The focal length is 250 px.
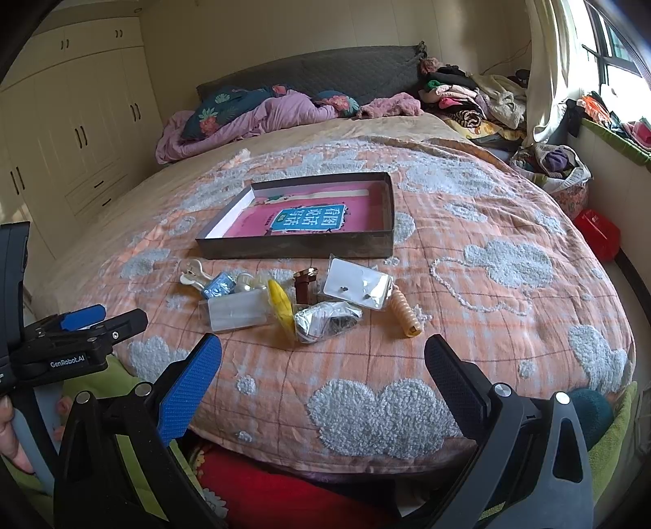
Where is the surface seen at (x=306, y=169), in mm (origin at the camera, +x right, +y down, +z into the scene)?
(-46, -266, 647)

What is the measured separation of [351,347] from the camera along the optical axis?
0.236 meters

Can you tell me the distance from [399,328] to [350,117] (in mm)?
1641

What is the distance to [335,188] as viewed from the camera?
0.499 meters

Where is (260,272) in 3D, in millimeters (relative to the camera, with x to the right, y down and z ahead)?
(-87, 7, 342)

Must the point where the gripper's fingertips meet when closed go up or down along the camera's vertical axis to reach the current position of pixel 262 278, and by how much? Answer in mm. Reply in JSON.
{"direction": "up", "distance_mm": 23}

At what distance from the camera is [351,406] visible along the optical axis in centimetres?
20.1

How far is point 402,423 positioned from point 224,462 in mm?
281

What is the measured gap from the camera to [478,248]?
305 mm

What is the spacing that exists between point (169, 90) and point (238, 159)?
2.402 metres

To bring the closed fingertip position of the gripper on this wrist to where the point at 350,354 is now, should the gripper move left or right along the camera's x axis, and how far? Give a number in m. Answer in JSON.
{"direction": "right", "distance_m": 0.025}

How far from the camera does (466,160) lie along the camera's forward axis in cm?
57.2

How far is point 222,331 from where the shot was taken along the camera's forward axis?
0.906 ft

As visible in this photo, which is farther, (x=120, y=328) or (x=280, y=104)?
(x=280, y=104)

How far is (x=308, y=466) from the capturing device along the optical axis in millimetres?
207

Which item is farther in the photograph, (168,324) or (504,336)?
(168,324)

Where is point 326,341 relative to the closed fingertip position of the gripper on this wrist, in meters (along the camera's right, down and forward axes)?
(0.003, 0.039, 0.119)

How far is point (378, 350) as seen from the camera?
0.742 ft

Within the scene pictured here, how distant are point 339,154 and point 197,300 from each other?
621 millimetres

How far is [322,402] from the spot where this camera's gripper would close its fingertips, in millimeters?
118

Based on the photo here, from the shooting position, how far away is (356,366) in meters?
0.220

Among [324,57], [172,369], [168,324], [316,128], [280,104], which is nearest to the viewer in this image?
[172,369]

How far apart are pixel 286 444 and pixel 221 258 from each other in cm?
28.7

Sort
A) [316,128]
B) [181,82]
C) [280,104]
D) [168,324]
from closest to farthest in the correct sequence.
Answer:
[168,324] → [316,128] → [280,104] → [181,82]

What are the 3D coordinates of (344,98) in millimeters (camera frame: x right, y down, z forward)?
(141, -1131, 1394)

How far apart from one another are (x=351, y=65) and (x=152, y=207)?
191.0 centimetres

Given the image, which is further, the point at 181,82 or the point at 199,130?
the point at 181,82
